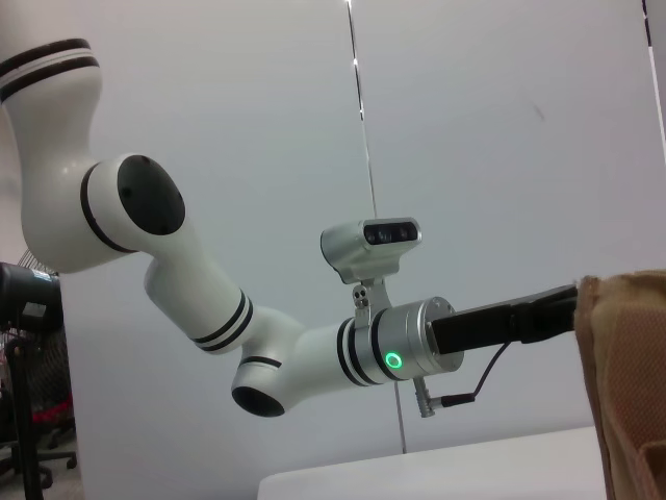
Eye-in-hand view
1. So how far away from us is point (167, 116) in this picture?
83.2 centimetres
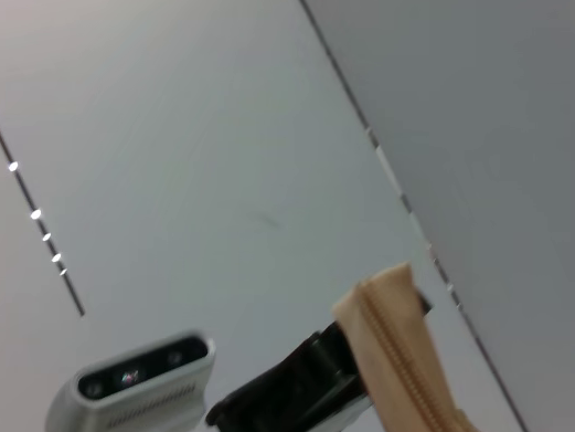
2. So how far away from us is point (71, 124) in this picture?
79.8 centimetres
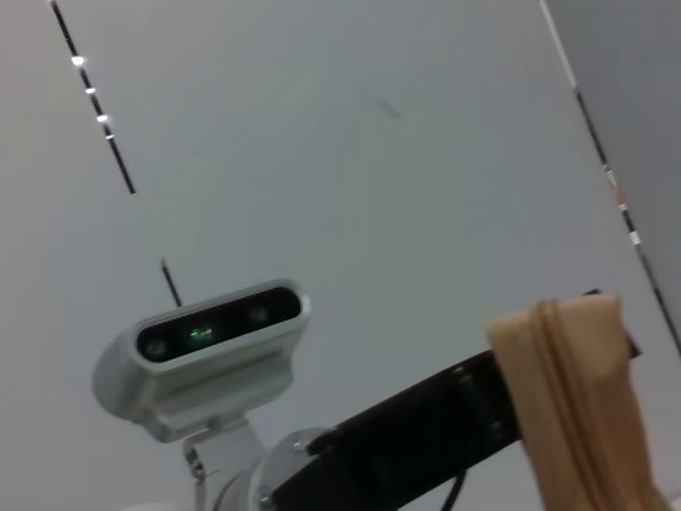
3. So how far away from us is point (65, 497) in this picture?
74.7 centimetres
